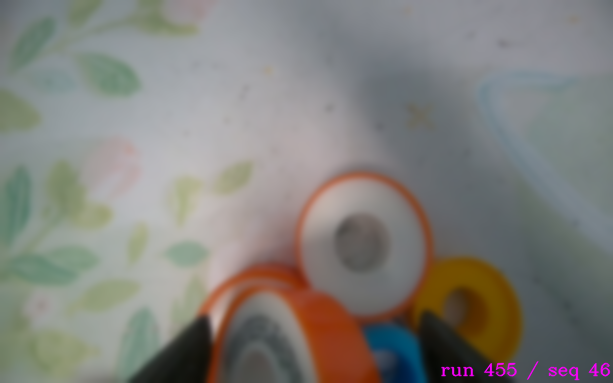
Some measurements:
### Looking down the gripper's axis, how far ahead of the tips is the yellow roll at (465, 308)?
31mm

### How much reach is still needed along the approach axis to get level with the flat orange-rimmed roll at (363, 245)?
53mm

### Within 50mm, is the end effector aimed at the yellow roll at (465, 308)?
no

